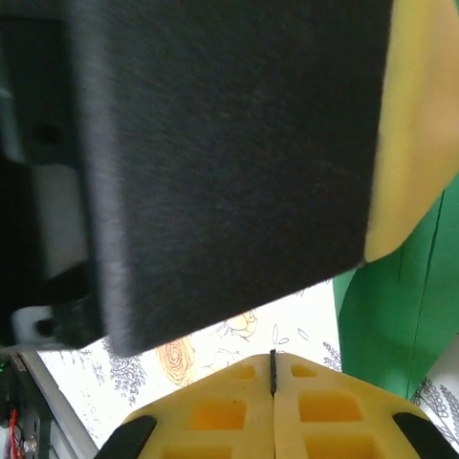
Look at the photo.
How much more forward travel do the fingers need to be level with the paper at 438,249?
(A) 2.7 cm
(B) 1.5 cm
B
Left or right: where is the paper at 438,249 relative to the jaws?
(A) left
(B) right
B
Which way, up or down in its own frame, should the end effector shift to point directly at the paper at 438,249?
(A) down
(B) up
B
